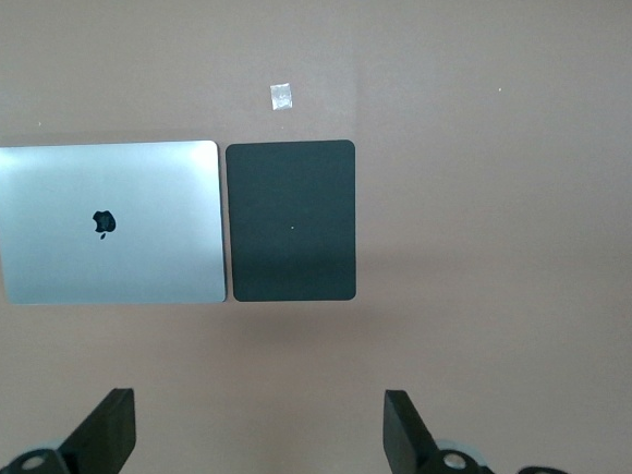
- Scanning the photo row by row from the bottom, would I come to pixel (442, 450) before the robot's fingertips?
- Yes.
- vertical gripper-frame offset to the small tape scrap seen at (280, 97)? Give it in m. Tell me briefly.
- Around 0.205 m up, I think.
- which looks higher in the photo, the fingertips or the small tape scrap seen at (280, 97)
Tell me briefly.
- The small tape scrap seen at (280, 97) is higher in the photo.
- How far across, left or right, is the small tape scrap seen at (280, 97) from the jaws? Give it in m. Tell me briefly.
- That's 0.002 m right.
